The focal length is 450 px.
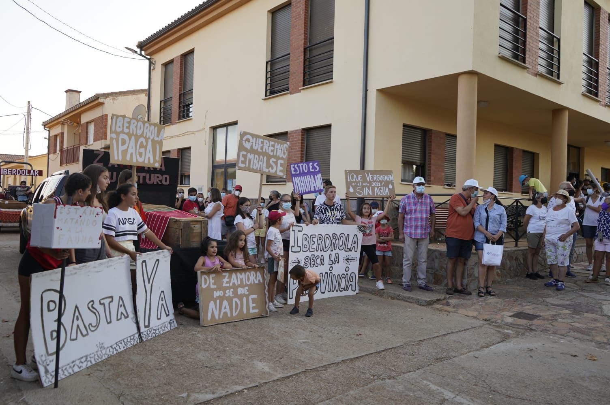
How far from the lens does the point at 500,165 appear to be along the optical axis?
14.5 metres

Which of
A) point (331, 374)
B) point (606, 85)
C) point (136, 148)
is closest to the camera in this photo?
point (331, 374)

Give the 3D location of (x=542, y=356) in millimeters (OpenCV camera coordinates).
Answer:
(2651, 1715, 4973)

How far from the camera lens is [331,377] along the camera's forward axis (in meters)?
4.04

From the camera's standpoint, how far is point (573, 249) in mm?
11250

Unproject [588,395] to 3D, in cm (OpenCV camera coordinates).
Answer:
(250, 170, 393)

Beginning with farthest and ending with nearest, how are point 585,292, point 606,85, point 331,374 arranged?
point 606,85 → point 585,292 → point 331,374

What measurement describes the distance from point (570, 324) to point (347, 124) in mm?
6774

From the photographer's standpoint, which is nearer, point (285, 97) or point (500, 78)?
point (500, 78)

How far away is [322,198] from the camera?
9.38 m

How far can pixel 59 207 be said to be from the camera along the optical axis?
3.49 metres

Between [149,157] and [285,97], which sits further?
[285,97]

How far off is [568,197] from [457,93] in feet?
10.9

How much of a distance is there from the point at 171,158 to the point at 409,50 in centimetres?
595

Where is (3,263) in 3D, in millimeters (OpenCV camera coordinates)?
(-6609, 1345, 9766)

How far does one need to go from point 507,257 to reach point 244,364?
22.8 feet

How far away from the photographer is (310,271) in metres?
6.28

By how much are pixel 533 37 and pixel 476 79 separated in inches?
119

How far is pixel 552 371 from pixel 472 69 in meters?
6.43

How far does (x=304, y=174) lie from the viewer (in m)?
9.24

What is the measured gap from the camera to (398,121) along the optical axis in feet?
36.9

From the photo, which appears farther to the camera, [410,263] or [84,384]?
[410,263]

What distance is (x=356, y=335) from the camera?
5.45 m
